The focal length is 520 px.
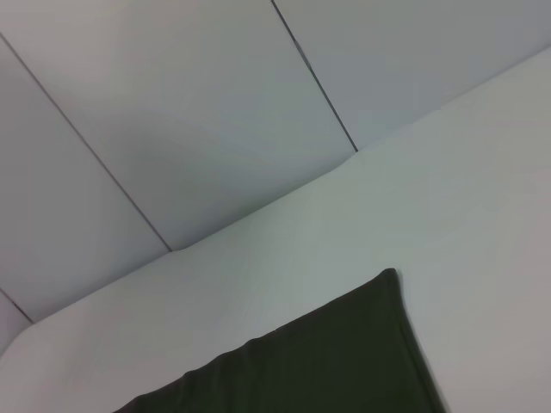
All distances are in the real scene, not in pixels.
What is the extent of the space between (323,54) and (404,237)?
1.113 ft

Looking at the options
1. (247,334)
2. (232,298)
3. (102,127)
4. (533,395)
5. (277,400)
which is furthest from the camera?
(102,127)

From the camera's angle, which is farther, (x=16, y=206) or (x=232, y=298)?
(x=16, y=206)

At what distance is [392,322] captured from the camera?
0.46 m

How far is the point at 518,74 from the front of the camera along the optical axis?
742mm

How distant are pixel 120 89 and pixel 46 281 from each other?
1.470 feet

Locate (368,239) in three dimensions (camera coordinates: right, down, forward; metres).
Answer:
(0.100, 0.036, 0.599)

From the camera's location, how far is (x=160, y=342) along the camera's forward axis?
684 millimetres

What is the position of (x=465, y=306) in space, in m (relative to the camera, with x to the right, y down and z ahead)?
(0.149, 0.079, 0.423)

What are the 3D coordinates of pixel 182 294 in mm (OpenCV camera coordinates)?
(-144, 128, 772)

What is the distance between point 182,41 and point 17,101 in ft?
0.99

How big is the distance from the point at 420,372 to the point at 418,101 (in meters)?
0.51

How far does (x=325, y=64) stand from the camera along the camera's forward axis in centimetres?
77.7

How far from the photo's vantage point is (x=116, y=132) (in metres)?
0.86

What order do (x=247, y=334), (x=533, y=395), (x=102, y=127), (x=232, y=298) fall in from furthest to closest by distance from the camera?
(x=102, y=127) → (x=232, y=298) → (x=247, y=334) → (x=533, y=395)

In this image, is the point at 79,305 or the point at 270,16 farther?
the point at 79,305

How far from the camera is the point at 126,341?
29.41 inches

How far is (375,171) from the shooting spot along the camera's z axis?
74.8 cm

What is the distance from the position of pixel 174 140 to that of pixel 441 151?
1.375 ft

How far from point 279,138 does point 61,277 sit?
1.738 ft

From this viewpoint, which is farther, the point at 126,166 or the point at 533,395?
the point at 126,166

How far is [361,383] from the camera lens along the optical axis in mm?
415

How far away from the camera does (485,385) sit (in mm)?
352
